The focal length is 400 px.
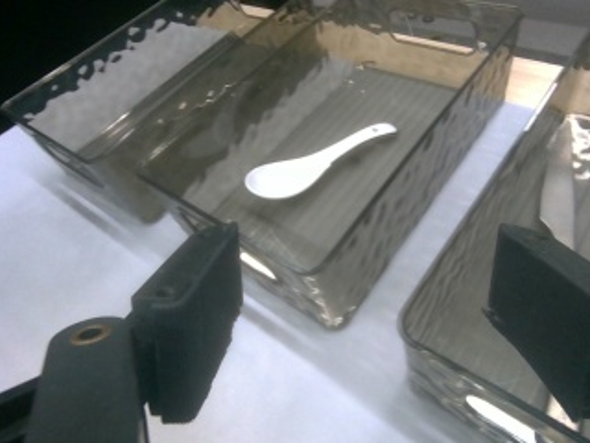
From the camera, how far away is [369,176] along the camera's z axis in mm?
315

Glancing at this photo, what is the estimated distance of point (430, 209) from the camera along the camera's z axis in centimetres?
28.3

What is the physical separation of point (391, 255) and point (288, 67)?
18.1 cm

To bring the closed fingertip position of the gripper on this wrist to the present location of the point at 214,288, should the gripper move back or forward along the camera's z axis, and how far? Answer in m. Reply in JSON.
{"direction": "back", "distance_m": 0.032}

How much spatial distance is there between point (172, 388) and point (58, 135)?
0.402 meters

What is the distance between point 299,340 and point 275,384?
1.16 inches

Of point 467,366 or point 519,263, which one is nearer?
point 519,263

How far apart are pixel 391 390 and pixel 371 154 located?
0.186 m

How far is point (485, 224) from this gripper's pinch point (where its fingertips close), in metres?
0.142

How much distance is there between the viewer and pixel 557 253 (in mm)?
78

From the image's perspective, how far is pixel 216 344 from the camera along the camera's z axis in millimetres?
81

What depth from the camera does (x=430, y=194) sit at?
0.272 metres

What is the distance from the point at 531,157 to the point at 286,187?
17.2cm

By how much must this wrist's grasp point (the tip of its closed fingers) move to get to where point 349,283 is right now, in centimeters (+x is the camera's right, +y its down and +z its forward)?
(1.2, 2.6, 11.0)

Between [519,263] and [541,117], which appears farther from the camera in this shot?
[541,117]

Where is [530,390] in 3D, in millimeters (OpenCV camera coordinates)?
(124, 89, 200)

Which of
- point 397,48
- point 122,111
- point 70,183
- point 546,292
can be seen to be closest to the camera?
point 546,292

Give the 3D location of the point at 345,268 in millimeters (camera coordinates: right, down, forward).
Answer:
(27, 25, 210)

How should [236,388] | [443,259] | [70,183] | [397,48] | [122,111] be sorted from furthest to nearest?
[122,111] > [70,183] > [397,48] > [236,388] > [443,259]

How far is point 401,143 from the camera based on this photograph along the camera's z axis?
327 millimetres

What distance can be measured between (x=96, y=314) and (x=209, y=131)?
0.509 ft

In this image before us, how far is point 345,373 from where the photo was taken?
23.2 cm

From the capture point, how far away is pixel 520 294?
8.3 cm

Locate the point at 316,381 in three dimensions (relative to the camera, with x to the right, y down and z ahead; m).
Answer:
(0.013, 0.094, 0.234)

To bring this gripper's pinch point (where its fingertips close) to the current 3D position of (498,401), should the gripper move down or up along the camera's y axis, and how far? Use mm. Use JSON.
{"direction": "down", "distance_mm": 58}

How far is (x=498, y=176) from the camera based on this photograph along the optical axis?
0.197 m

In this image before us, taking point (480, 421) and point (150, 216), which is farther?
point (150, 216)
